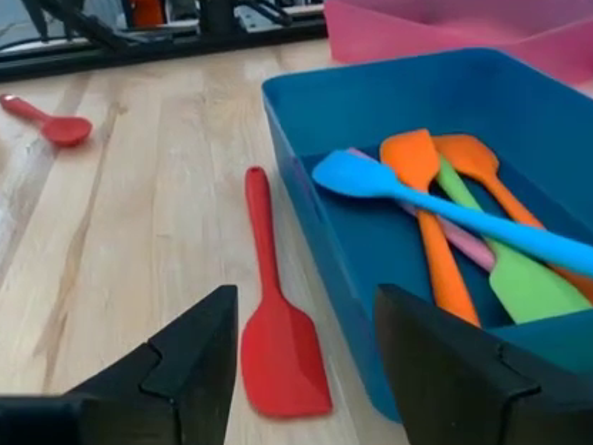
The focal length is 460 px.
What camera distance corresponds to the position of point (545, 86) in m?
0.317

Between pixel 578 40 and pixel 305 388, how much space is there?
395 millimetres

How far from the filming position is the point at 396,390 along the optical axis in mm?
95

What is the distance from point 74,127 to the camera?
428mm

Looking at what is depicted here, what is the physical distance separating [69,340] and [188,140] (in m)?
0.227

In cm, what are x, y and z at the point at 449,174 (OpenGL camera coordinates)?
(10.4, 3.3, -32.5)

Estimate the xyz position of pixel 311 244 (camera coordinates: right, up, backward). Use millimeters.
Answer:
(8, -13, -277)

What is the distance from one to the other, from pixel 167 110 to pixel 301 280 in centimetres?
28.9

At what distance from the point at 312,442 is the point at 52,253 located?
0.213 metres

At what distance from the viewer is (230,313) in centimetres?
9.0

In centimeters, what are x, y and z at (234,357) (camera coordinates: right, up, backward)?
(-1.3, -2.8, -9.6)

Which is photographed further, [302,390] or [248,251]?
[248,251]

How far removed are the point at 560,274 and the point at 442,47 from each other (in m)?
0.247

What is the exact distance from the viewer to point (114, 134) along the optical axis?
43.8cm

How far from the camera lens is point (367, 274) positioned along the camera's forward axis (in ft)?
0.890

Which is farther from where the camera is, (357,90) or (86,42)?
(86,42)

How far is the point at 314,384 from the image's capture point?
0.703 feet

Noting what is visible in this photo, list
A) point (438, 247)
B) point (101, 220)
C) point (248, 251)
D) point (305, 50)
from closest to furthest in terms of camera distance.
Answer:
point (438, 247)
point (248, 251)
point (101, 220)
point (305, 50)

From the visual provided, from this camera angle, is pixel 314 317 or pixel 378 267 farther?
pixel 378 267

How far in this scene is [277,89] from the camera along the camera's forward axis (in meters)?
0.346

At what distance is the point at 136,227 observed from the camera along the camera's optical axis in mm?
319

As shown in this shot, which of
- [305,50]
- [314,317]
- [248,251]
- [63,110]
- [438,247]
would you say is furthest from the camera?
[305,50]

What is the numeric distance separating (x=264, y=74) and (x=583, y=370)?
446 mm
